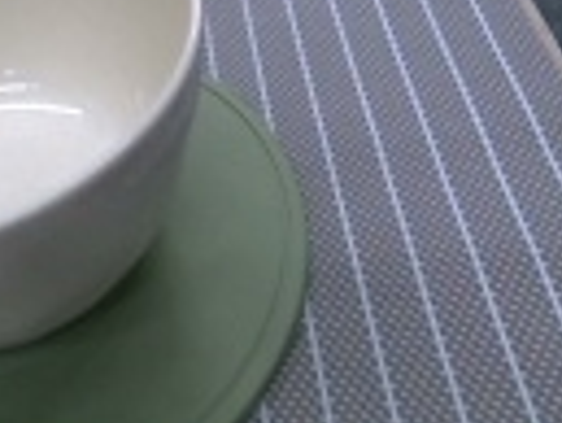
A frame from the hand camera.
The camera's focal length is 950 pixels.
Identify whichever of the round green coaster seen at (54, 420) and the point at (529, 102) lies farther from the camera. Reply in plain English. The more distant is the point at (529, 102).
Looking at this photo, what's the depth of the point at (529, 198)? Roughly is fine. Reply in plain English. About 0.24m from the camera.
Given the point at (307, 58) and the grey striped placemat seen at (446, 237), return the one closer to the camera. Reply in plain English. That would be the grey striped placemat seen at (446, 237).
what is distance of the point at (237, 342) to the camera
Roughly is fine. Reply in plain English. 0.21m, roughly.
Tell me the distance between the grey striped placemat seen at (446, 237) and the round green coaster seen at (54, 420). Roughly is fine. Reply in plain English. It comes to 0.10m.
